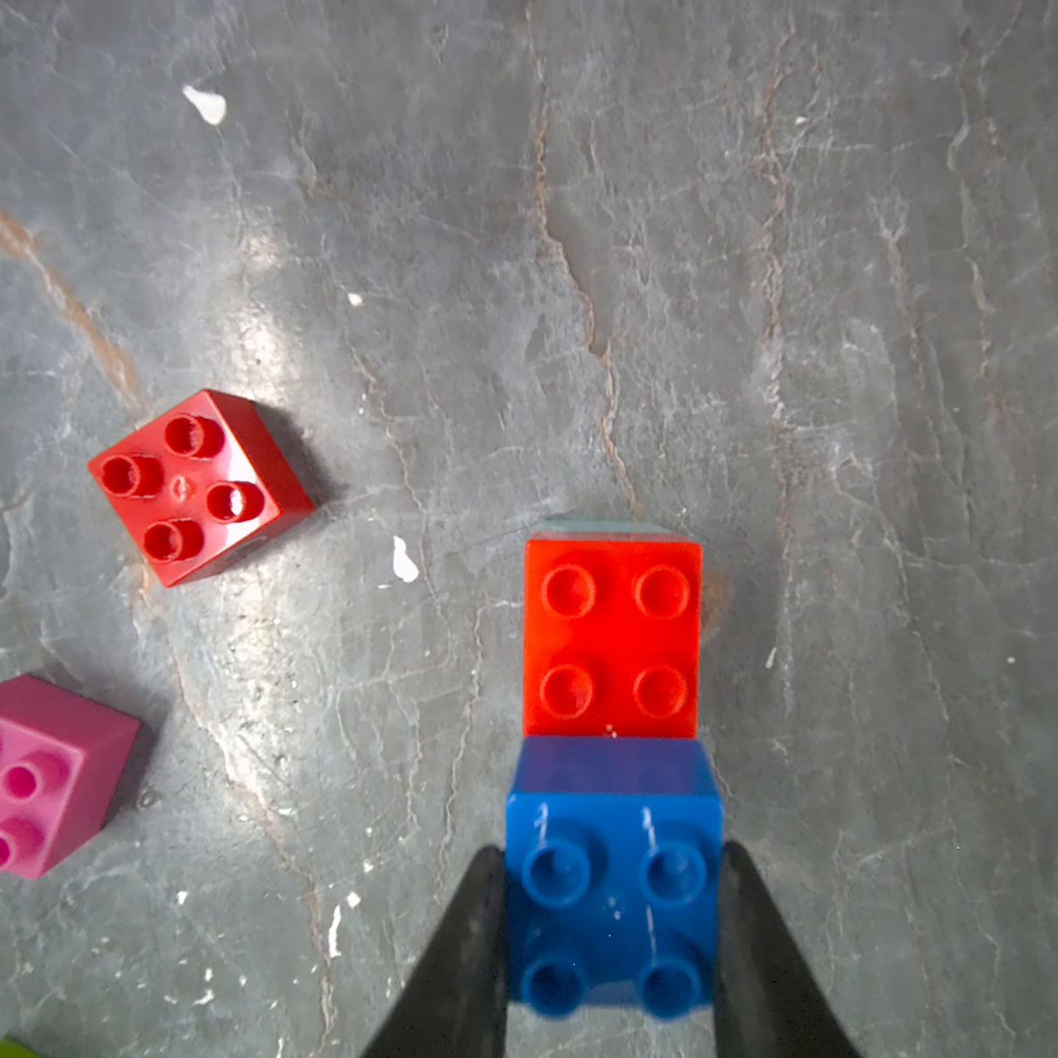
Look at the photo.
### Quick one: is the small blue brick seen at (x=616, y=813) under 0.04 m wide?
Yep

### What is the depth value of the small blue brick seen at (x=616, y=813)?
About 0.088 m

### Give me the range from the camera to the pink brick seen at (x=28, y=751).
About 0.138 m

